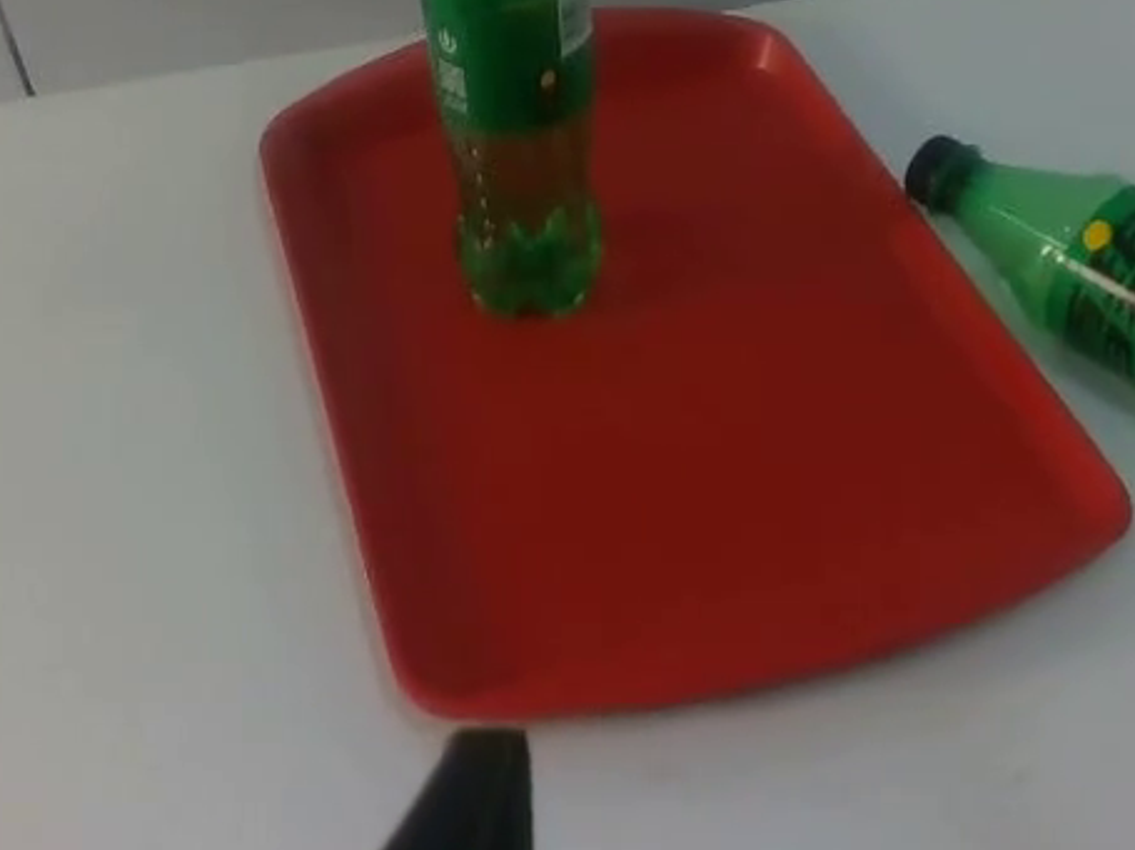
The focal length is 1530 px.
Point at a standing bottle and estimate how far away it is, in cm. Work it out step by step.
Location: (507, 63)
Endpoints: (430, 54), (594, 46)
Size in the image = √((594 - 430)² + (54 - 46)²) = 164 px
Physical size ≈ 5.7 cm
Distance = focal length · physical size / size in the image = 1530 · 5.7 / 164 = 53.2 cm
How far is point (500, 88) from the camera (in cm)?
52.8
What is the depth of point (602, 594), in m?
0.512
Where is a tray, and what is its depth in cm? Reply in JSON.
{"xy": [762, 507], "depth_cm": 53.7}
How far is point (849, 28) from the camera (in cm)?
76.3
